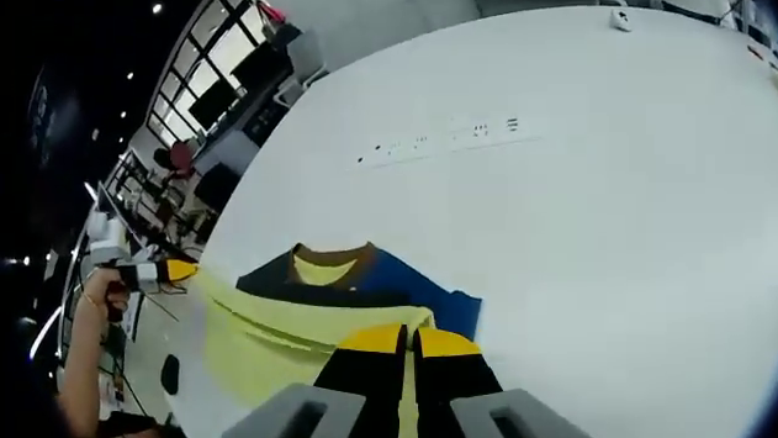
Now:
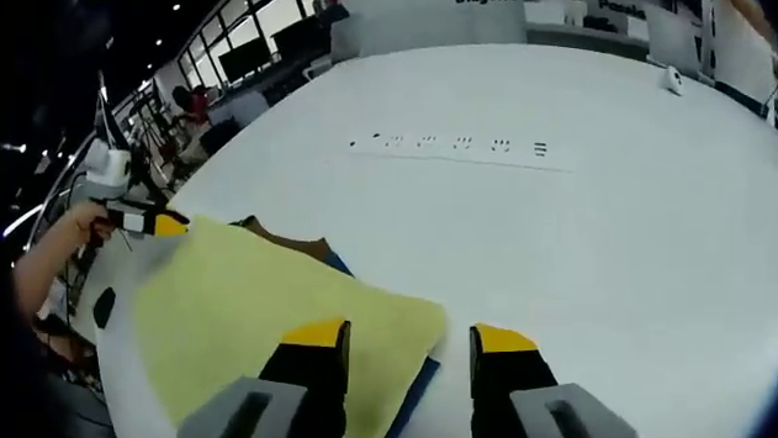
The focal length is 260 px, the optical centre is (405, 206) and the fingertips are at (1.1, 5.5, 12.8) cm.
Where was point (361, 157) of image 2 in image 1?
[367, 171]
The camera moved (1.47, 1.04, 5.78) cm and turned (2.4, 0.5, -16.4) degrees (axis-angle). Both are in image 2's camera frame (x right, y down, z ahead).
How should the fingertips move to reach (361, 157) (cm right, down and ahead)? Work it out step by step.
Match in image 1: (367, 171)
Lens distortion: small
Without the rotation = (367, 171) rotated by (-2.4, -0.5, 16.4) degrees = (375, 172)
Disparity in y = 172 − 157 = 15 px
Pixels from centre = 172 − 206 = -34 px
Depth = (focal length × move down − pixels from centre × move ahead) / disparity = (260 × 1.04 − (-34) × 5.78) / 15 = (270.4 − (-196.52)) / 15 = 466.92 / 15 = 31.1 cm
Right of the camera ≈ -5.3 cm
Down from the camera ≈ -6.1 cm
From the fingertips = (right, down, depth) − fingertips = (-5.3, -6.1, 31.1) − (1.1, 5.5, 12.8) = (-6.4, -11.6, 18.3) cm
Between the fingers? no
